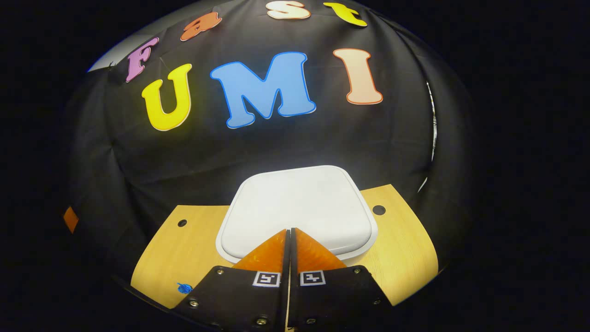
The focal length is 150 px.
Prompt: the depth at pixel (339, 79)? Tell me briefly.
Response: 0.422 m, roughly.

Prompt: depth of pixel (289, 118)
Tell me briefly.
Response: Estimated at 0.495 m.

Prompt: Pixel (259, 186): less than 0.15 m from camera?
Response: no

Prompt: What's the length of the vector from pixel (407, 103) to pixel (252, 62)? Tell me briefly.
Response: Just about 0.667 m.

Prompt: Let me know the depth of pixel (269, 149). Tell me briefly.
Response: 0.551 m.

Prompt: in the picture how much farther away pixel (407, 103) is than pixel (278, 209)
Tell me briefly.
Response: That's about 0.233 m.

